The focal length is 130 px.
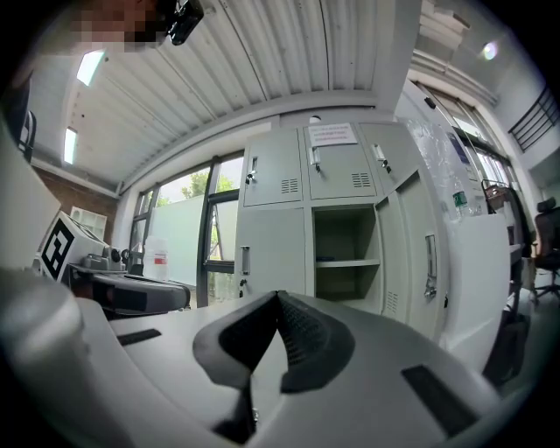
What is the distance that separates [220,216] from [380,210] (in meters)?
1.616

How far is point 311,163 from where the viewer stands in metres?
0.526

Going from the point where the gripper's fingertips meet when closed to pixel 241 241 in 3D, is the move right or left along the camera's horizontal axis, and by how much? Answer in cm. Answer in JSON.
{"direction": "left", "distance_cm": 13.8}

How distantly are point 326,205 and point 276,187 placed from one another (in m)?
0.216

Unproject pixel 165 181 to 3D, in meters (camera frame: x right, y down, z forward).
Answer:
(-2.215, -0.842, 2.028)

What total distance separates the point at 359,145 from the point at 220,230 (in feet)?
5.147

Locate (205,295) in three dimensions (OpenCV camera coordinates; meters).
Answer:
(-0.870, 0.819, 1.313)

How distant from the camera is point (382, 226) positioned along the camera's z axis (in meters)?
0.398

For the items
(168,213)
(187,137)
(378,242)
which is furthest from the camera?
(168,213)

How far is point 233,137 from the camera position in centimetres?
140.1

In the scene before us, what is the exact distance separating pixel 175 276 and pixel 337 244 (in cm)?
208.6

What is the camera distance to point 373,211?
0.471 m

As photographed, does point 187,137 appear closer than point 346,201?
No

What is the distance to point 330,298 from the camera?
622 millimetres

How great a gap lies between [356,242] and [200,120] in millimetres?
2244

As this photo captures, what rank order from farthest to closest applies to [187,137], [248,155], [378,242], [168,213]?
[168,213], [187,137], [248,155], [378,242]

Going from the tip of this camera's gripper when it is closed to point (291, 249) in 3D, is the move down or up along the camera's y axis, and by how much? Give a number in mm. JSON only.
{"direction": "down", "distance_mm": 36}

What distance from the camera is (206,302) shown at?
1.302 m

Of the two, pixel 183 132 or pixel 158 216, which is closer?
pixel 183 132

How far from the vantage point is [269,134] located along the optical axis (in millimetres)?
629

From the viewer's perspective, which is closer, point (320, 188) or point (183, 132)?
point (320, 188)

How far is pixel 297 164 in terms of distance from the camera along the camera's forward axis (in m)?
0.545

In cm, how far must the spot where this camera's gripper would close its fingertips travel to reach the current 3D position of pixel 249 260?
38.7

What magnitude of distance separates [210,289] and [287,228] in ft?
4.857

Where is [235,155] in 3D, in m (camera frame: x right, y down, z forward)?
(-0.599, -0.944, 1.622)

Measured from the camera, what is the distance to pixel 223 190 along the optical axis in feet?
5.220

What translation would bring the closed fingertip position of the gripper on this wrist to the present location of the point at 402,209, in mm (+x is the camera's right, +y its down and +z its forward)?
(338, -95, 176)
